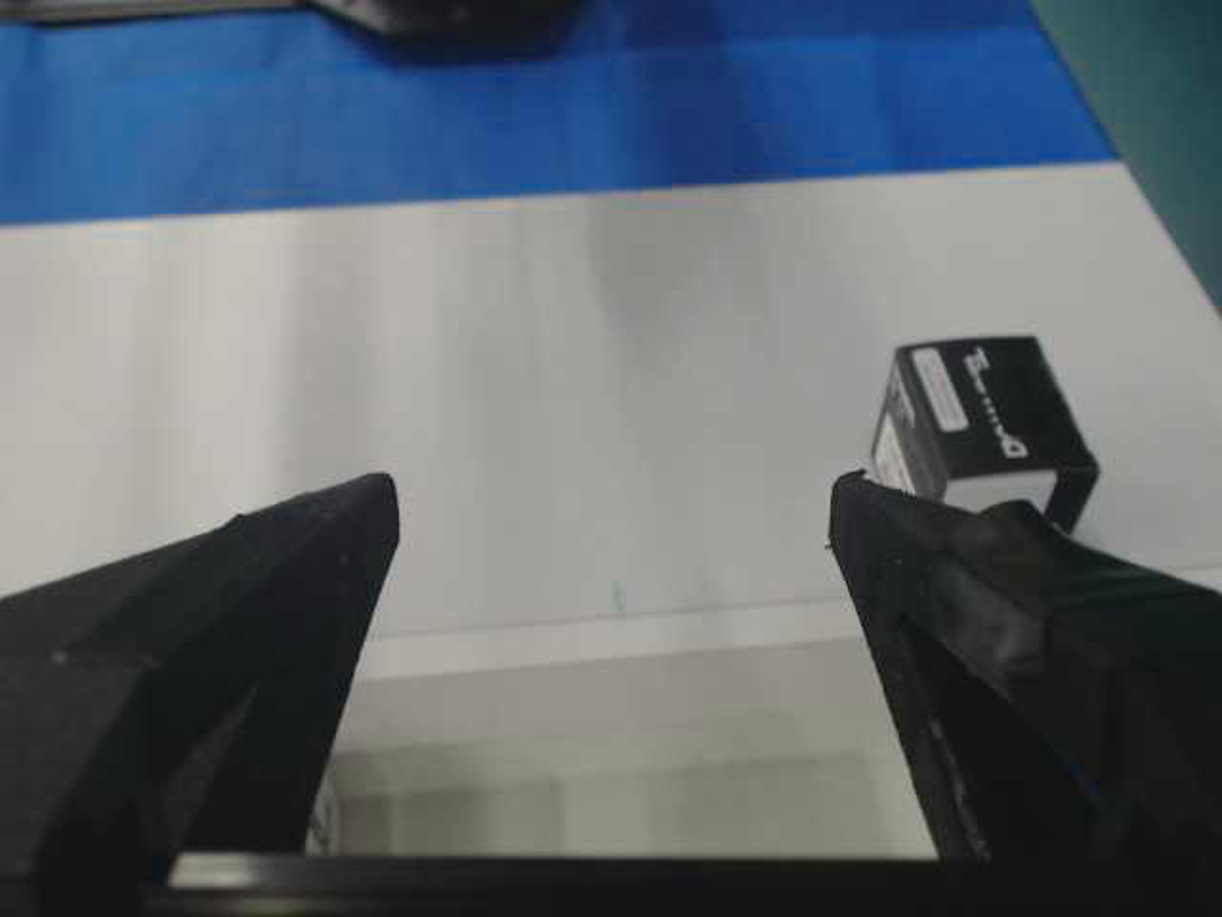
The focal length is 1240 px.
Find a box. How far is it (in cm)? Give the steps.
Location: (978, 430)
Edge pixels: (884, 398), (1084, 441)
Apparent size = sqrt((1084 - 884)^2 + (441 - 398)^2) = 205 px
Real size: about 6.5 cm
Depth = focal length * real size / apparent size = 1240 * 6.5 / 205 = 39.3 cm
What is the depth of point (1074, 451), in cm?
36.9
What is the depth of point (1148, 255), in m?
0.516
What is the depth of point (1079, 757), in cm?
9.2
